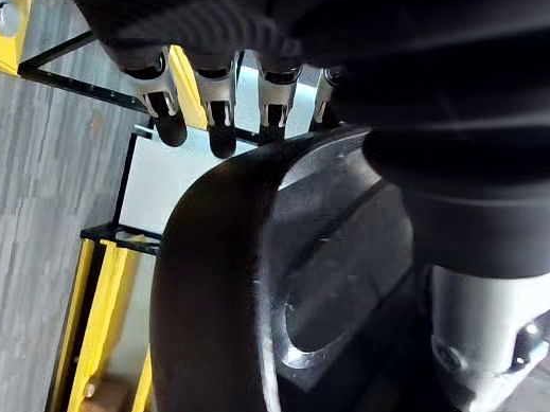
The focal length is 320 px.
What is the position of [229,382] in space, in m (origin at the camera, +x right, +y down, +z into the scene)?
(-0.011, 0.044, 0.081)

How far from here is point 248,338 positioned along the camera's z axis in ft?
0.27

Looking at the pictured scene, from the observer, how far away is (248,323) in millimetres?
84

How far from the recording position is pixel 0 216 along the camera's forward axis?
121.7cm

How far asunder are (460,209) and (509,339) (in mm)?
41

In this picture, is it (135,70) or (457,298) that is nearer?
(457,298)

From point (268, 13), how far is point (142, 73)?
0.07 m

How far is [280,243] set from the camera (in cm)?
16.3

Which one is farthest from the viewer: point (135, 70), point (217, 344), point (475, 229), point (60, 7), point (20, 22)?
point (60, 7)

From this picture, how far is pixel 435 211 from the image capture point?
0.210ft

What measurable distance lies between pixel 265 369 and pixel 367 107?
0.07 meters

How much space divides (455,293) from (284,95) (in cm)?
11.2

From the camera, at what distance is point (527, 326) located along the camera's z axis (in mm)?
76

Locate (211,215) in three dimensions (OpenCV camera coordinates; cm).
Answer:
(-1.9, 0.3, 9.4)

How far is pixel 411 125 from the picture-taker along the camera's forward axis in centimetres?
5.9

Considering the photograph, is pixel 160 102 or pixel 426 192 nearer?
pixel 426 192

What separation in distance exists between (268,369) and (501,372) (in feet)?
0.20

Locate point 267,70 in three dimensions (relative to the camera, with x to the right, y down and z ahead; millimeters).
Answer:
(-3, -49, 114)

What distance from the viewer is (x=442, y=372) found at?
8.9cm

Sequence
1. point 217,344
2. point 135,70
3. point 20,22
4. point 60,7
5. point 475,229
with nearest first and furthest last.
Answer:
point 475,229 → point 217,344 → point 135,70 → point 20,22 → point 60,7

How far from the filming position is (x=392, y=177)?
0.07m

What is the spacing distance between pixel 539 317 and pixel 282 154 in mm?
79

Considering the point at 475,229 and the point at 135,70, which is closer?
the point at 475,229
